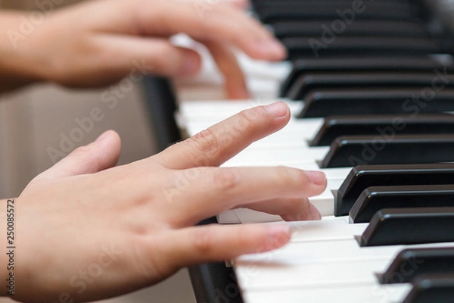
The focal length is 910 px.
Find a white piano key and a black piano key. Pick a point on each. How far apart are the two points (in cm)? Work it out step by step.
White piano key: at (306, 274), depth: about 27.8 cm
Black piano key: at (361, 67), depth: about 41.4 cm
Gap in the image plane: about 8.4 cm
Depth gap = 41.4 - 27.8 = 13.6 cm
Distance = sqrt(gap in the image plane^2 + depth gap^2) = sqrt(8.4^2 + 13.6^2) = 16.0 cm
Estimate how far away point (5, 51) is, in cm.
47.1
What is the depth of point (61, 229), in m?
0.290
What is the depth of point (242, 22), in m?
0.436
